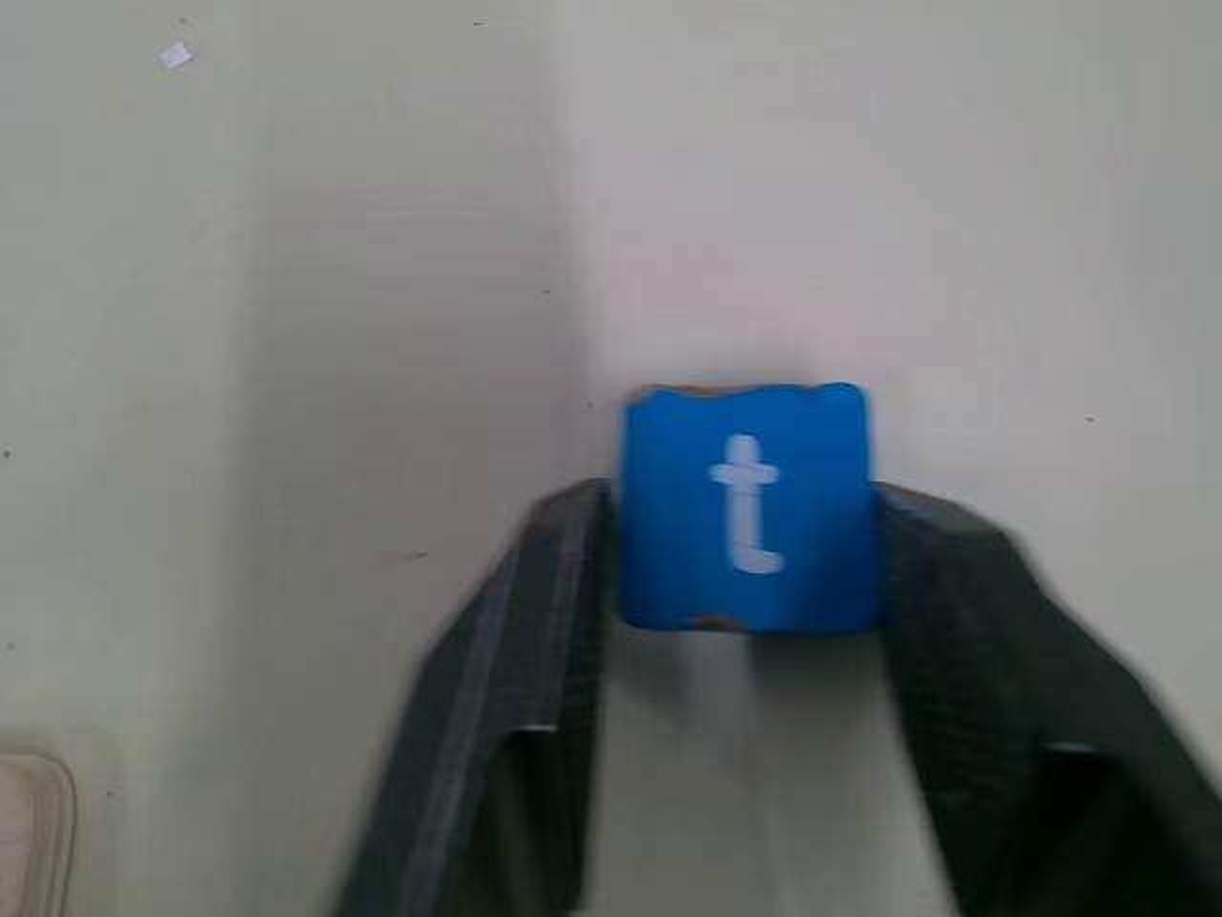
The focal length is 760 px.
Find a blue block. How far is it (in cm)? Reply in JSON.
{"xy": [749, 491], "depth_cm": 9.4}
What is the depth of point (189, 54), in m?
0.14
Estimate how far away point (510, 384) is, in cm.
11.5
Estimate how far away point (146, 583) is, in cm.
10.8
